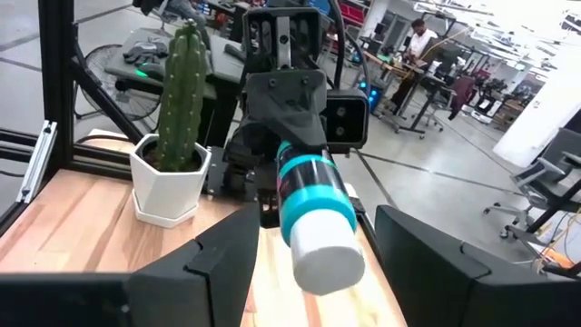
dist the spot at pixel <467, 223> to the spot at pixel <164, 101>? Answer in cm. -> 341cm
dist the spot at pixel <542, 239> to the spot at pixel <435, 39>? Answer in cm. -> 320cm
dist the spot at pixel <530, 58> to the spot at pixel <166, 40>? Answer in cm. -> 636cm
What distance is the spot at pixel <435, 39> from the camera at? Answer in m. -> 4.64m
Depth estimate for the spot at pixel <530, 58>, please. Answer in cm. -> 521cm
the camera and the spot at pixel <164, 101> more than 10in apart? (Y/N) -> Y
